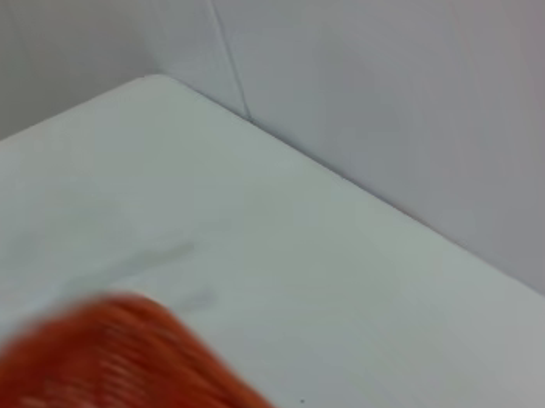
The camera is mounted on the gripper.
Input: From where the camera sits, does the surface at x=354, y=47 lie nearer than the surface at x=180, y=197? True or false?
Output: true
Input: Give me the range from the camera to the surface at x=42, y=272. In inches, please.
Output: 26.4 inches
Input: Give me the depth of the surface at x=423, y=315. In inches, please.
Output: 20.3 inches
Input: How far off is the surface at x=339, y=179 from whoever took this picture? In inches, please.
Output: 25.9 inches
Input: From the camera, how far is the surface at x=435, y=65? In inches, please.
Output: 18.7 inches
